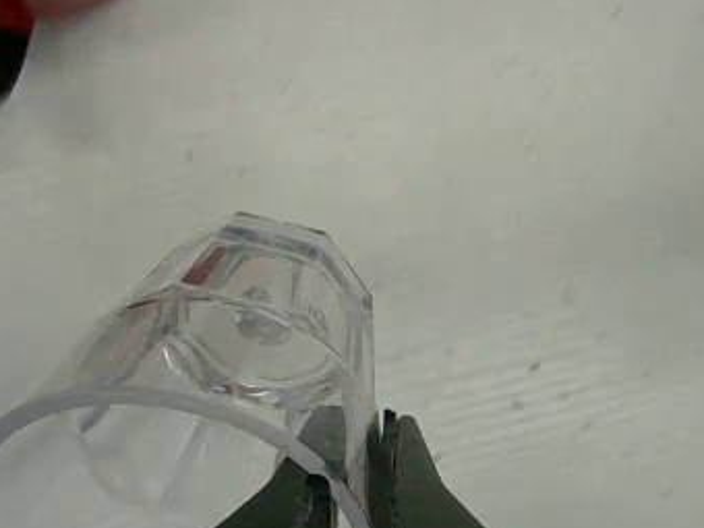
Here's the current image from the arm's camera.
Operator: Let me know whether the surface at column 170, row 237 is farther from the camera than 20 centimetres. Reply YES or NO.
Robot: YES
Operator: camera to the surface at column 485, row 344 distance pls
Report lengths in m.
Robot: That's 0.296 metres.
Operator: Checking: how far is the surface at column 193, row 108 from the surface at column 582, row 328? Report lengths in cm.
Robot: I'd say 16.1 centimetres.
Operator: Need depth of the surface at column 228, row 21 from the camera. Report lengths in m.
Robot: I'd say 0.283 metres.
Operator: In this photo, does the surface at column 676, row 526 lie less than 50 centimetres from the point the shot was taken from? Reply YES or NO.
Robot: YES
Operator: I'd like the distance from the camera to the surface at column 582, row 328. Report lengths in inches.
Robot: About 11.8 inches from the camera.
